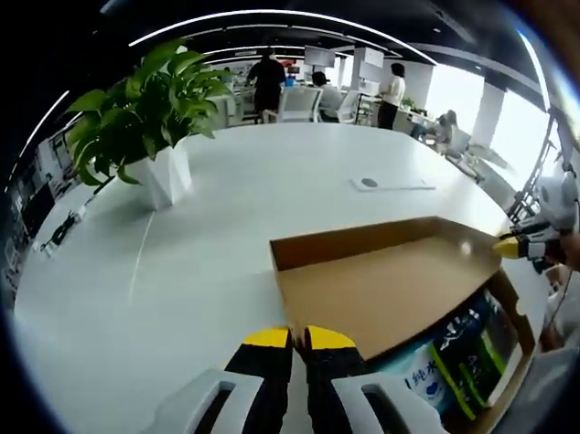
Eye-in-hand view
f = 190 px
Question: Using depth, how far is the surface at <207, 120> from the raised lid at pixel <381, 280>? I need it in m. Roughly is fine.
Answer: around 0.41 m

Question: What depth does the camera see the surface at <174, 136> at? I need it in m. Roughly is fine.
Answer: around 0.29 m

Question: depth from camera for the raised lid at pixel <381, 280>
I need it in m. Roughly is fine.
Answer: around 0.19 m

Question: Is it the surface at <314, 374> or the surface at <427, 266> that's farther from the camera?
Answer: the surface at <427, 266>

